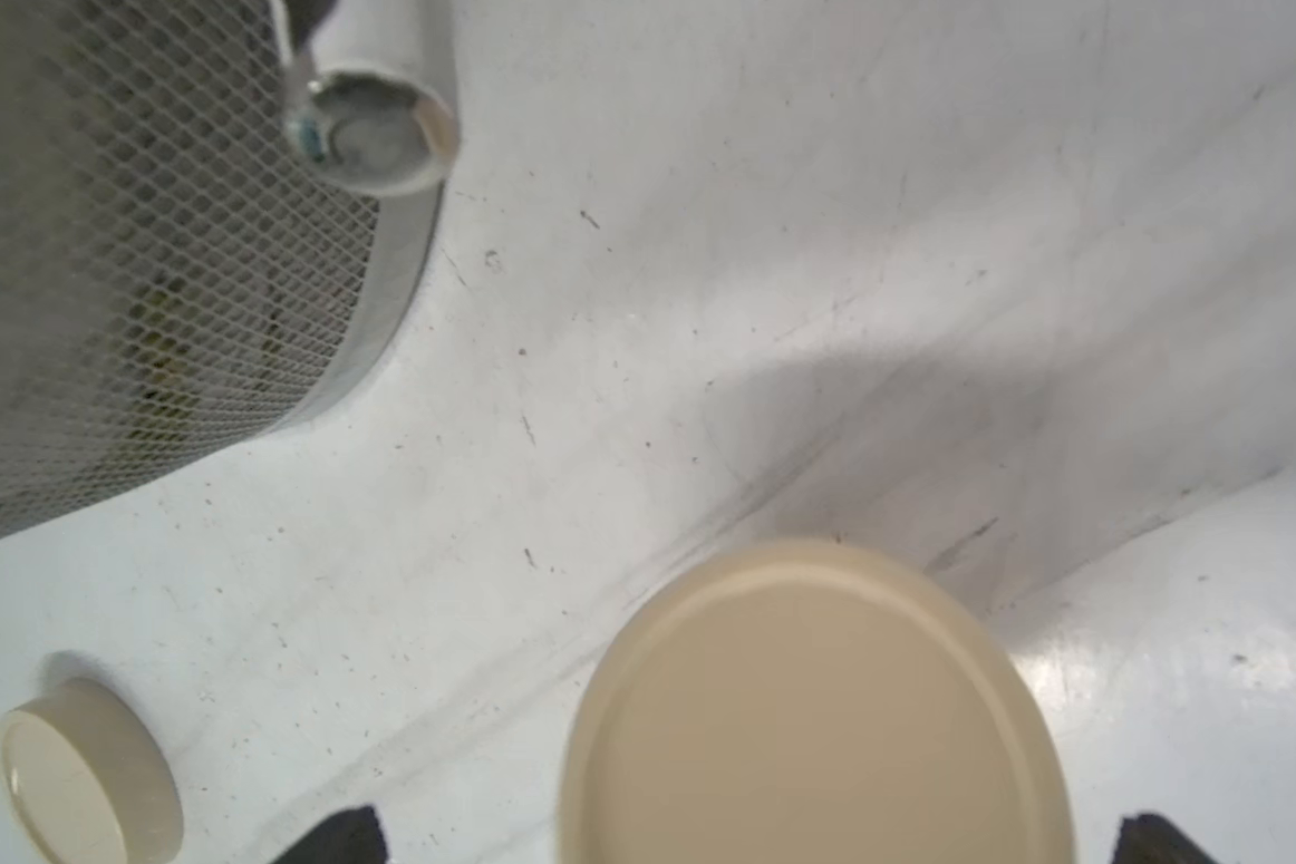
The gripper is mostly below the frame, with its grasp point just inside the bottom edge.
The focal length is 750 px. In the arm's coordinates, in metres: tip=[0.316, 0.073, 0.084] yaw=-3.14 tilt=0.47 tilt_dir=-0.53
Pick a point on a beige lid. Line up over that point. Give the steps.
Beige lid: pixel (96, 804)
Where the gripper would land: (885, 611)
Gap right in the picture ~ -0.293 m
Gap up in the picture ~ -0.126 m
Picture right, in the arm's axes = (cos(yaw), sin(yaw)) = (cos(-3.14), sin(-3.14)) = (-1.000, -0.002)
Picture up, in the arm's axes = (-sin(yaw), cos(yaw)) = (0.002, -1.000)
Move = gap right * picture right + gap up * picture up = -0.293 * (-1.000, -0.002) + (-0.126) * (0.002, -1.000) = (0.293, 0.127) m
Goal = tip + move = (0.316, 0.073) + (0.293, 0.127) = (0.609, 0.200) m
Length of the move = sqrt(0.293**2 + 0.127**2) = 0.319 m
Lined up before moving (within 0.02 m)? 0.319 >= 0.02, so no
